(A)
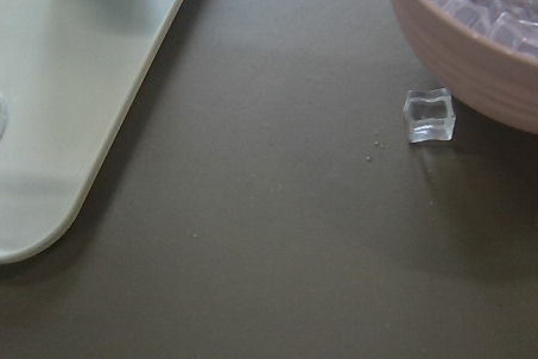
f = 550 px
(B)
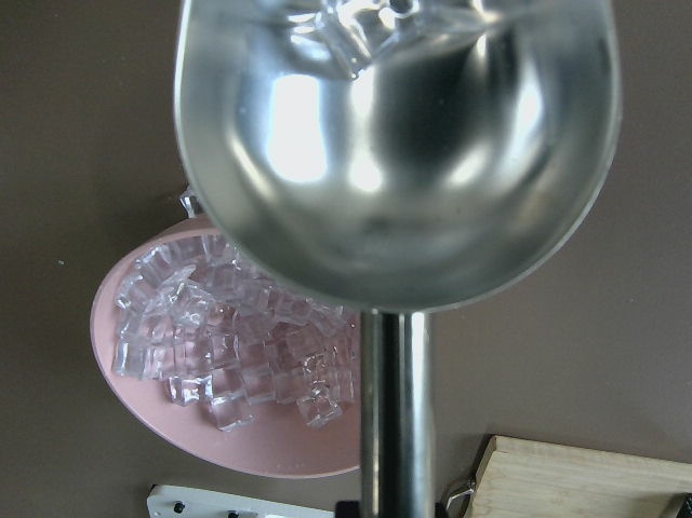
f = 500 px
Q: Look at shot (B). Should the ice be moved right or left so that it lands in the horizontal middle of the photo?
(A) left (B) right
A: (B)
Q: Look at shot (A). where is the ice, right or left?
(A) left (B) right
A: (B)
